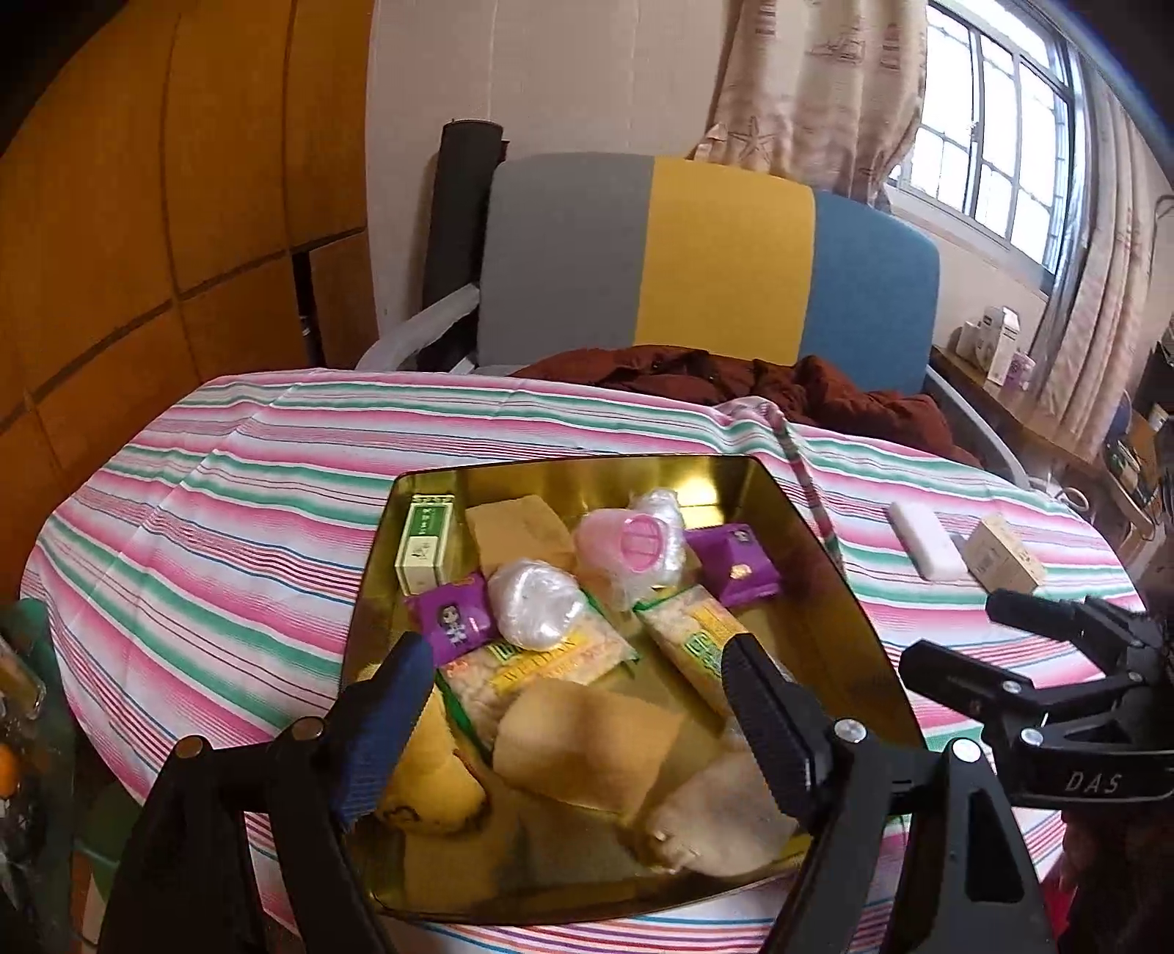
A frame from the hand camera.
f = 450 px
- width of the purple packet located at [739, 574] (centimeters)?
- 4.4 cm
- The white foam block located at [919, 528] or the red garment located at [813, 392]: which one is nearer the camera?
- the white foam block
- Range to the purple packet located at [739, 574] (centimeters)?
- 27.4 cm
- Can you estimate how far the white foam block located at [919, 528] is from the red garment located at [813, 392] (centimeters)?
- 47.4 cm
